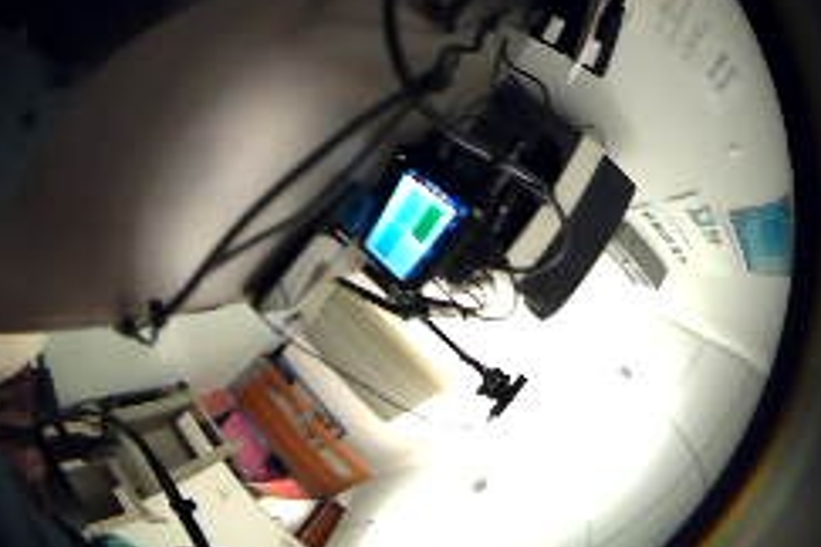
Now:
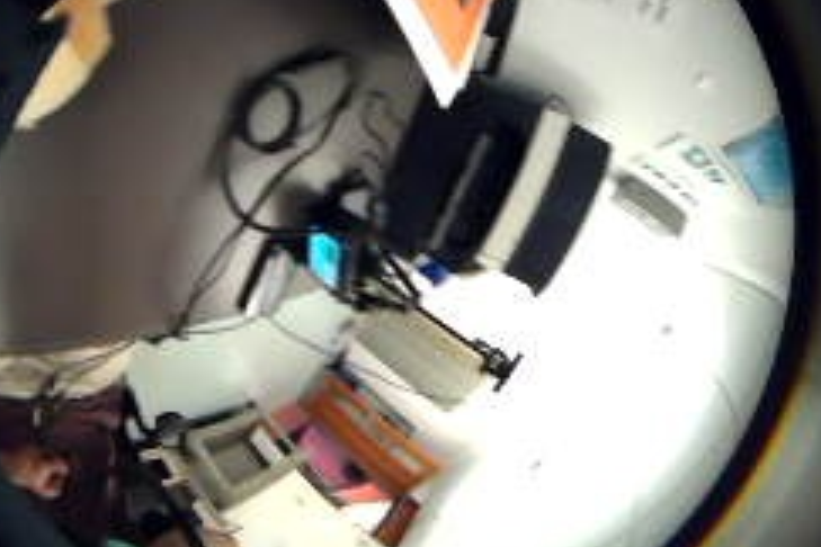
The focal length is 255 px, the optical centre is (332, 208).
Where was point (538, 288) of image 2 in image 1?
[550, 311]
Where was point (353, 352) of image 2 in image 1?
[293, 346]
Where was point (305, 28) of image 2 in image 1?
out of view
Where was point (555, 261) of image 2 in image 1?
[573, 284]
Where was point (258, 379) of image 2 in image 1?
[194, 361]
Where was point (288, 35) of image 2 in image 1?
out of view
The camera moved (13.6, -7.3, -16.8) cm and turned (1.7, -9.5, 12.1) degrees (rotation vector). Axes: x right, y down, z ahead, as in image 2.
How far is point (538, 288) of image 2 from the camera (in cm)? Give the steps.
In image 1: (550, 311)
Lens distortion: too large to triangulate
Depth ~ 58.3 cm
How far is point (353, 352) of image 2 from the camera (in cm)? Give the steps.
In image 1: (293, 346)
Lens distortion: too large to triangulate
Depth ~ 328.1 cm
